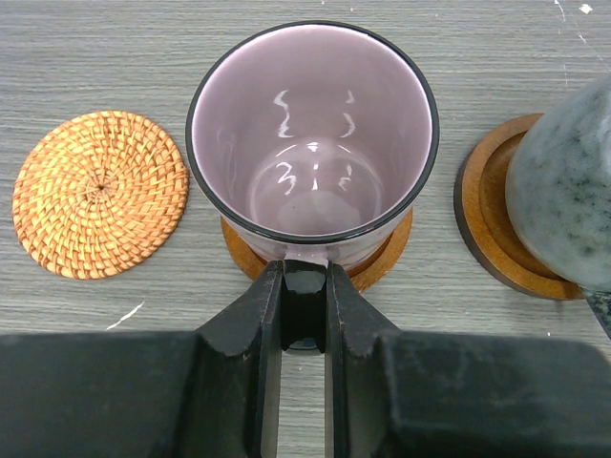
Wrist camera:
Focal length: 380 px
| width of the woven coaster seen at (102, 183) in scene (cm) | 11 |
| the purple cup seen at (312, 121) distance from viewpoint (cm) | 18 |
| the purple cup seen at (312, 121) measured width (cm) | 9 |
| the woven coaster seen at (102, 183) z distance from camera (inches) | 9 |
